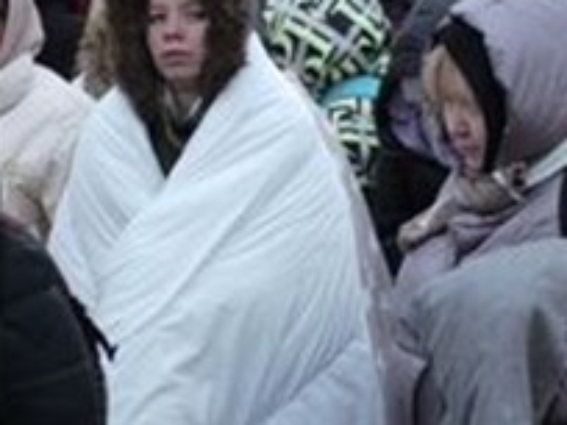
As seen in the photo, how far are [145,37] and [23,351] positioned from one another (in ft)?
4.88

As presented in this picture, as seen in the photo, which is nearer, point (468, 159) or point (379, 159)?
point (468, 159)

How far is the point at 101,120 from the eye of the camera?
474 centimetres

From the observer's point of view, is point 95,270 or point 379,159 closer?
point 95,270

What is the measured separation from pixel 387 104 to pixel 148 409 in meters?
1.48

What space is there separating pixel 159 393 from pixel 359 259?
0.58m

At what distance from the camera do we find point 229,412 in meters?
4.34

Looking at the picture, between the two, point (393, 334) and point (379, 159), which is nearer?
point (393, 334)

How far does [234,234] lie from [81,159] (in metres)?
0.50

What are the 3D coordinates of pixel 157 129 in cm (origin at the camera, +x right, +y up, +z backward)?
(-29, 19, -473)

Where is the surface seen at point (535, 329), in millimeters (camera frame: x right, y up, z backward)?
(452, -210, -3737)

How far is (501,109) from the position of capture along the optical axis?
409cm

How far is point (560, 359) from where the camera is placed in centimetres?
380

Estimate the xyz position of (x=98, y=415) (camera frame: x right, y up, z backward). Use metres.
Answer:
(-0.31, -0.34, -3.52)

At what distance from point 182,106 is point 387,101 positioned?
0.89m

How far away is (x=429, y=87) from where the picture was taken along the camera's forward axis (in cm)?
425

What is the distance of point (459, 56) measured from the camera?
13.5 ft

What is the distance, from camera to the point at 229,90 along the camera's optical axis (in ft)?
15.2

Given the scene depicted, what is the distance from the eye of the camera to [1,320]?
345 centimetres

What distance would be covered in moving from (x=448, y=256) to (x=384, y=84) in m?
1.29

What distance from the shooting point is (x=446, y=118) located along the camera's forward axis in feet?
13.7
